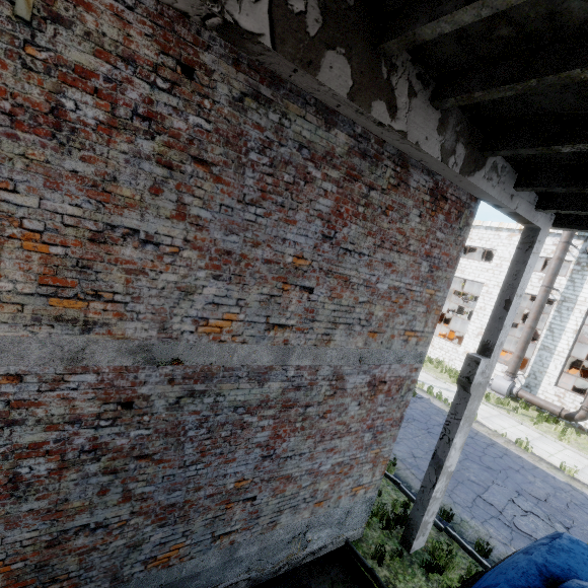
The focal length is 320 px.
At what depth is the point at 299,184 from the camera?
407cm

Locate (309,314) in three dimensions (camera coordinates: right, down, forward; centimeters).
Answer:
(22, 31, 473)

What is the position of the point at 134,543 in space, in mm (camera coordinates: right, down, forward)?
(-2103, 3290, 4132)

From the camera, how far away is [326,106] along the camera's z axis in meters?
4.00

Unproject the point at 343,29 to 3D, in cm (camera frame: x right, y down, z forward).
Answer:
(44, -239, 303)

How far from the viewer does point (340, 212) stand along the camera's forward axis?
453 centimetres

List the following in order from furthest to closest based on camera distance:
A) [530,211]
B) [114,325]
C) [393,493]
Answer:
1. [393,493]
2. [530,211]
3. [114,325]

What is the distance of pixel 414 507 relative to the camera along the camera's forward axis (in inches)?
290

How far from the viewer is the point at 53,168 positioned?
2.74 metres

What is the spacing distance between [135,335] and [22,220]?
55.7 inches

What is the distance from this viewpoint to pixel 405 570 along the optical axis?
6.88m

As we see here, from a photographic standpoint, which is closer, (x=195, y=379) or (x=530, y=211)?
(x=195, y=379)

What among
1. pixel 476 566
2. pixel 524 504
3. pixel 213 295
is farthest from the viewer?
pixel 524 504

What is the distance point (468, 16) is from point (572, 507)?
48.1 feet

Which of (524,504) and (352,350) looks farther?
(524,504)

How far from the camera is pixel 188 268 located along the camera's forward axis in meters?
3.58

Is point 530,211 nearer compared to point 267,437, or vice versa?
point 267,437

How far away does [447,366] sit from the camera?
24803mm

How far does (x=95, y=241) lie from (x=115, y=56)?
1576mm

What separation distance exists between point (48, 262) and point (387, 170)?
14.2 feet

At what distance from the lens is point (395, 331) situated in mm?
5975

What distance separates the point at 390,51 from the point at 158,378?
166 inches

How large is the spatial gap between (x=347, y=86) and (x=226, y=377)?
356cm
